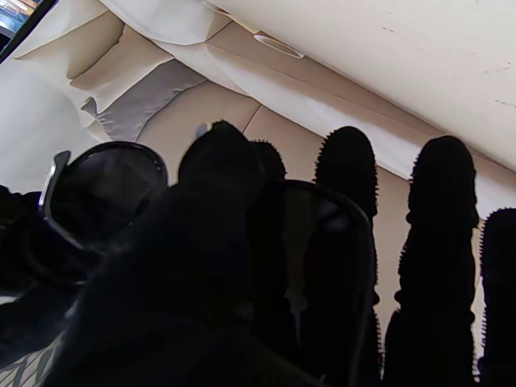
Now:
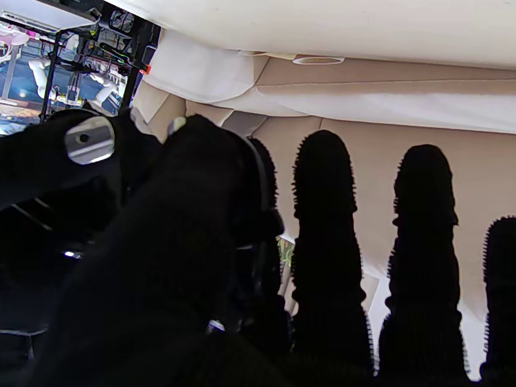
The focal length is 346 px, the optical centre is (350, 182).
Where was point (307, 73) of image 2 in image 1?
[263, 53]
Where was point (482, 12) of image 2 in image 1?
[433, 75]
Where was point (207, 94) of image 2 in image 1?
[152, 29]
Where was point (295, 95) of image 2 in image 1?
[243, 70]
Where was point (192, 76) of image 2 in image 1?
[141, 4]
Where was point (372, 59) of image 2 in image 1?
[330, 69]
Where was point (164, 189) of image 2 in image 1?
on the gripper
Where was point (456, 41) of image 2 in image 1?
[405, 87]
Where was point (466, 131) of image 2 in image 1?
[387, 170]
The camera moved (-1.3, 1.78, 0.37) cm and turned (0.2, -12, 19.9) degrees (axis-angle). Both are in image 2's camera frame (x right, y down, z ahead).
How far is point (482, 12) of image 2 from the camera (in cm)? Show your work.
Same point in image 1: (433, 75)
Lens distortion: small
Corrected for the turn = (433, 75) rotated by (-0.2, 12, -19.9) degrees = (468, 33)
Parallax in y = 33 - 12 = 21 px
Pixels from centre = 33 - 182 = -149 px
Depth = (focal length * move down - pixels from centre * move ahead) / parallax = (346 * 1.78 - (-149) * 0.37) / 21 = (615.88 - (-55.13)) / 21 = 671.01 / 21 = 32.0 cm
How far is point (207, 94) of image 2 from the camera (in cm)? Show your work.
Same point in image 1: (152, 29)
Lens distortion: small
Corrected for the turn = (152, 29) rotated by (-0.2, 12, -19.9) degrees = (204, 103)
Parallax in y = 103 - 94 = 9 px, too small to triangulate
Depth: about 76.3 cm
